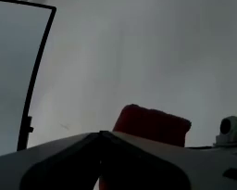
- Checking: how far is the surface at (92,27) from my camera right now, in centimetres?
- about 94.6cm
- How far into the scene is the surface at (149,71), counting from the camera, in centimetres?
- about 64.4cm
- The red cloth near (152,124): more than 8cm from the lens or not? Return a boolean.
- true
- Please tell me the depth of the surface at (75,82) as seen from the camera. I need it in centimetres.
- about 94.7cm
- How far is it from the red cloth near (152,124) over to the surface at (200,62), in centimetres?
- about 50.6cm
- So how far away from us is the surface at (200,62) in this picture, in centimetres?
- about 52.1cm
